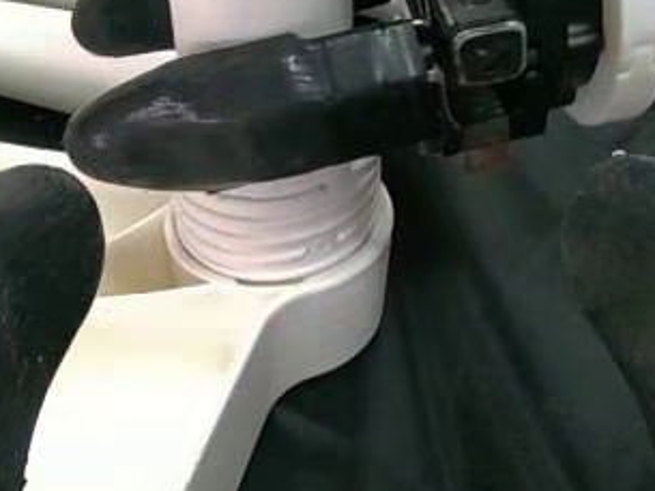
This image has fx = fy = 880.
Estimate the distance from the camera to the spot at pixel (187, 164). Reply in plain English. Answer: 156 mm from the camera.
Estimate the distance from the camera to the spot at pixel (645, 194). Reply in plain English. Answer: 88 mm from the camera.
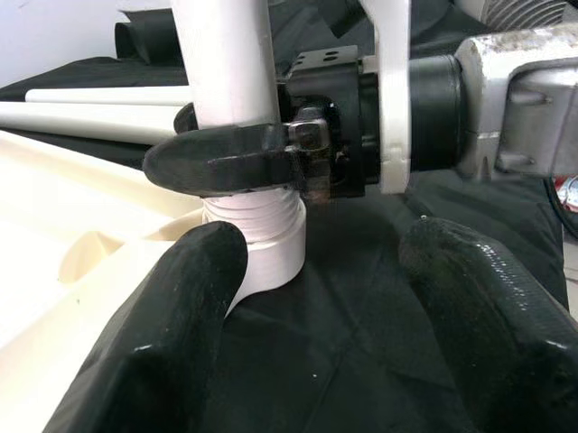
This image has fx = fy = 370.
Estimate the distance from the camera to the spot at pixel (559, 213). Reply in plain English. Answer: 223 mm from the camera.
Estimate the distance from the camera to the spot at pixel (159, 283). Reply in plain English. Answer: 66 mm from the camera.
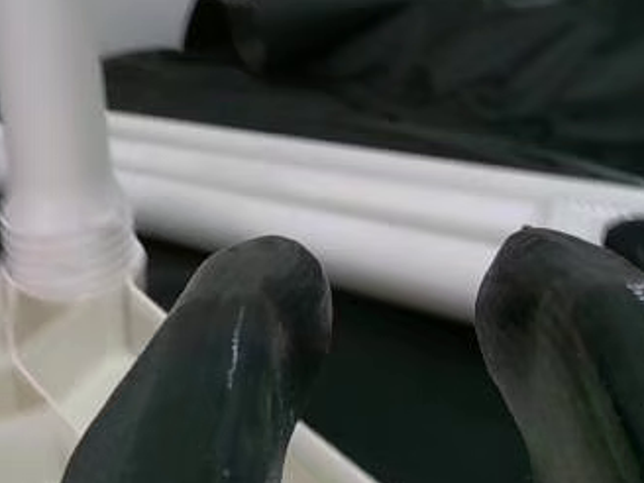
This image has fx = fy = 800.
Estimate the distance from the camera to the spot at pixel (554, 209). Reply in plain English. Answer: 329 mm from the camera.
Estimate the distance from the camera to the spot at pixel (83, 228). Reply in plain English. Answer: 291 mm from the camera.
